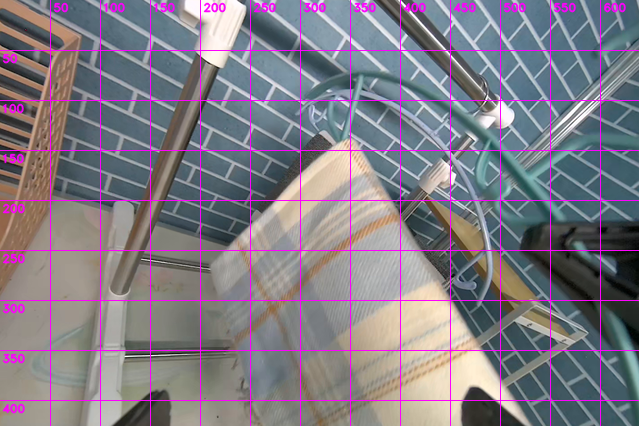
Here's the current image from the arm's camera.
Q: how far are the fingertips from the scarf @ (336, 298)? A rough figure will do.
About 13 cm.
